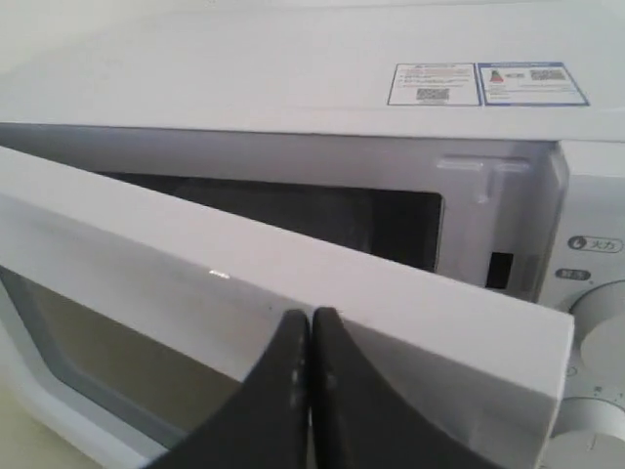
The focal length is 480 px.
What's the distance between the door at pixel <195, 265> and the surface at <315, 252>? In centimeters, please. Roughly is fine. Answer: Approximately 3 cm
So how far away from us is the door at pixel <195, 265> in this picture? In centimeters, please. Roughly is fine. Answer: Approximately 14 cm
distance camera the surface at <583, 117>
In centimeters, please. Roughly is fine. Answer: Approximately 21 cm
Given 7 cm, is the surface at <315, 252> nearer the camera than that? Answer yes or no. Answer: No
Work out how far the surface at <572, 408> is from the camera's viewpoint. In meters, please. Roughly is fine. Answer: Approximately 0.24 m
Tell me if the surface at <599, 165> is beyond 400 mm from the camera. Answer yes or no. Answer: No
